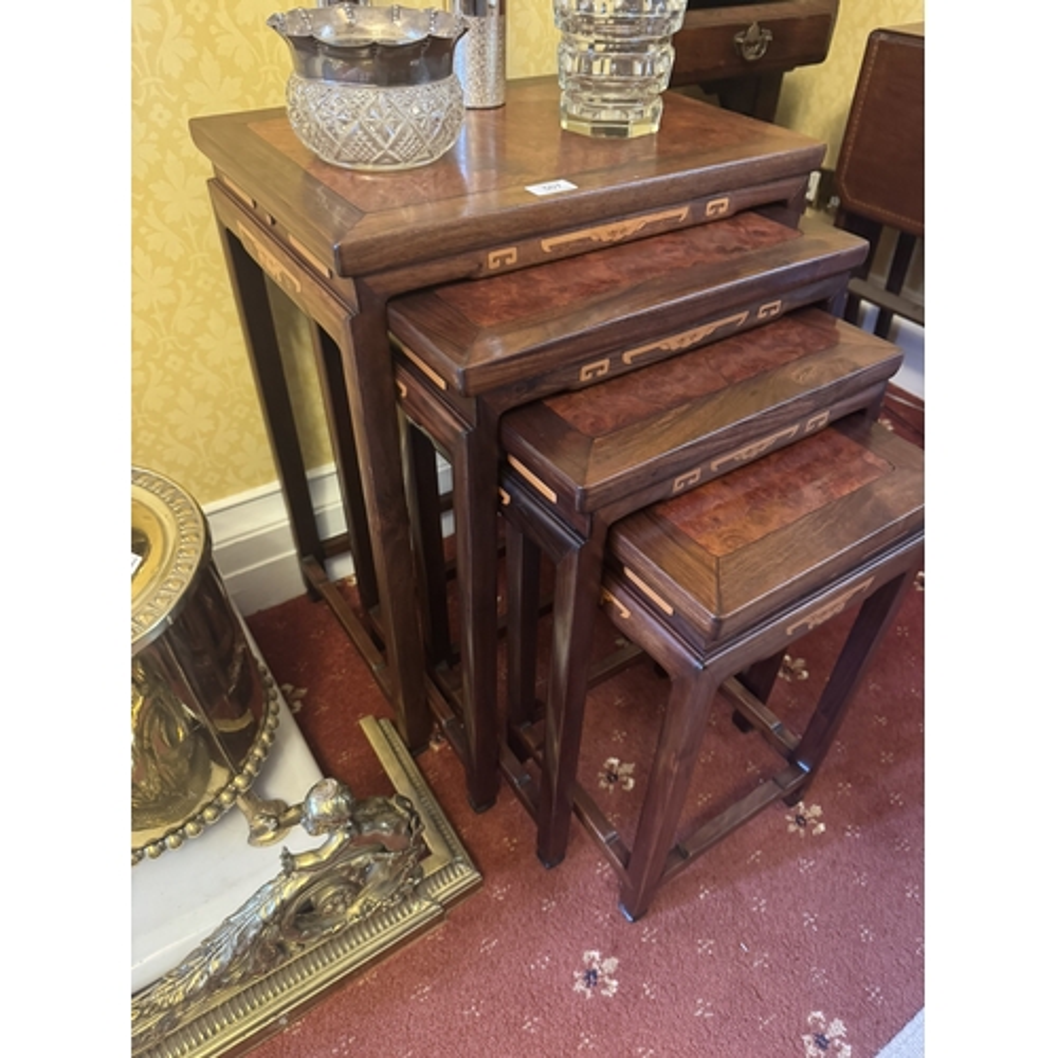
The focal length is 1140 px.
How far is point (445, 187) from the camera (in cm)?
99.6
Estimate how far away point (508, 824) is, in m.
1.296
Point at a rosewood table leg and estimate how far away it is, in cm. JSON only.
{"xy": [386, 511], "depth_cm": 107.9}
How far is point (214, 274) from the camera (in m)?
1.279
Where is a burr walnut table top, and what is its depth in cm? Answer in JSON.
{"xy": [489, 178], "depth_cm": 101.3}
